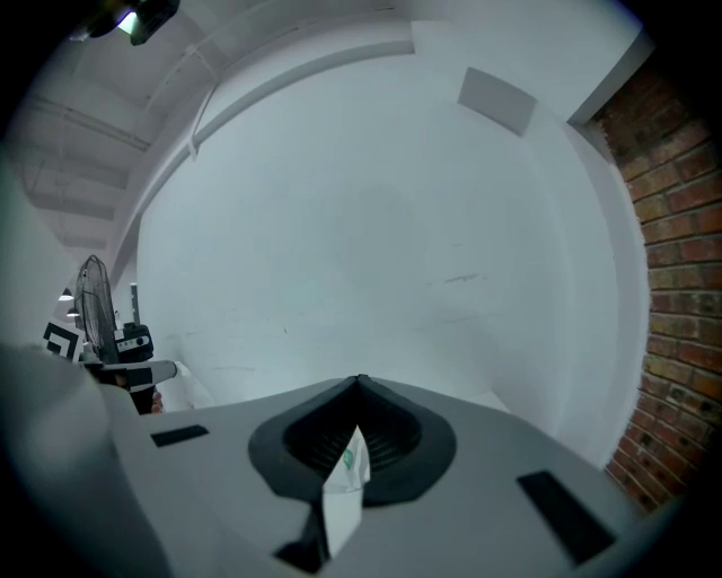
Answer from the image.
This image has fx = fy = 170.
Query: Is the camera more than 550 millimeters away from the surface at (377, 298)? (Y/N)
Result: N.
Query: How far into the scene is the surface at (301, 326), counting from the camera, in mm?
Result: Roughly 423 millimeters.
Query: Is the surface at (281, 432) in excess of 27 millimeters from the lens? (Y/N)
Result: Y.
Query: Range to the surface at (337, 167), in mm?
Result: Roughly 402 millimeters.
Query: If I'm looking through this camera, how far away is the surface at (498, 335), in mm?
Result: Roughly 332 millimeters.
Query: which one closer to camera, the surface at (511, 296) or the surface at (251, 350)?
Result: The surface at (511, 296).
